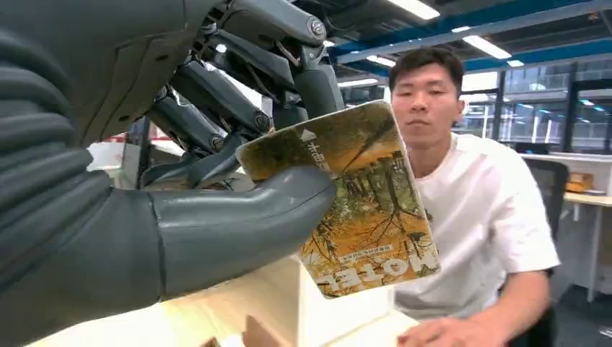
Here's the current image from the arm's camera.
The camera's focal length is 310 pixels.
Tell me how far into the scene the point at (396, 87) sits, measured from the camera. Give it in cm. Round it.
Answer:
73 cm
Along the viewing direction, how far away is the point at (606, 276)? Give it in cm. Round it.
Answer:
230 cm
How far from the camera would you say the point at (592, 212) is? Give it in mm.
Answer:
2181 mm
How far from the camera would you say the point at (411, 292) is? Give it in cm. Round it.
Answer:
83 cm
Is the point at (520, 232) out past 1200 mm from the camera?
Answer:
no
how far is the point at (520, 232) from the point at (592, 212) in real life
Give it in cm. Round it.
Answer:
219 cm
